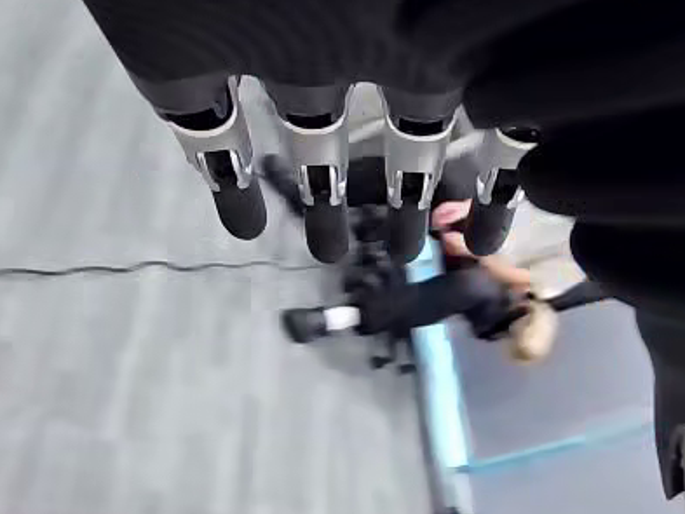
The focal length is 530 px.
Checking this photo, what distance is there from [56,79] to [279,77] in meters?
1.179

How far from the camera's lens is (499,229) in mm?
181

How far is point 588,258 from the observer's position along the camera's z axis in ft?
0.295

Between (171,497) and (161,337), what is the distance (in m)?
0.297

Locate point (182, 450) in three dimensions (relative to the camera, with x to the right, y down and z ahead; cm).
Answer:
(-28.8, 35.4, 98.7)

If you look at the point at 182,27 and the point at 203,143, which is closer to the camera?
the point at 182,27

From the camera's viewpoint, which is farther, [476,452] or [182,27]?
[476,452]

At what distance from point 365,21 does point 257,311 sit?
1359mm

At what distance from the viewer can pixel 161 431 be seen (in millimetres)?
965

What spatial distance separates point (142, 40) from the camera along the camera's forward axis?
88mm

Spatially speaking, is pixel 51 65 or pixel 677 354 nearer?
pixel 677 354

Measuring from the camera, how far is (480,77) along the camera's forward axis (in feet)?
0.223

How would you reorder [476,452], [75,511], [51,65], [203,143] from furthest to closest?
[476,452]
[51,65]
[75,511]
[203,143]

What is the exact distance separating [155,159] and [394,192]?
120.6cm

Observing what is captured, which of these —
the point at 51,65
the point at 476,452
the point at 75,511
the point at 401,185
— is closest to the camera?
the point at 401,185

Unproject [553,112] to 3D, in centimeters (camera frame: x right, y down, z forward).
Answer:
(2.5, -1.7, 6.2)

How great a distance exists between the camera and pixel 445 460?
2.242 metres

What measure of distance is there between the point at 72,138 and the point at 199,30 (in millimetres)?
1113

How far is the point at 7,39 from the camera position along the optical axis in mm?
1054

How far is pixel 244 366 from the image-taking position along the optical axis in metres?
1.258

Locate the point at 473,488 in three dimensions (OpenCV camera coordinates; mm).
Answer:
(592, 1064, 2257)

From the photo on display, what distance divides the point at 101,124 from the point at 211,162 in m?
1.136

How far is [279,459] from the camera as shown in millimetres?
1233
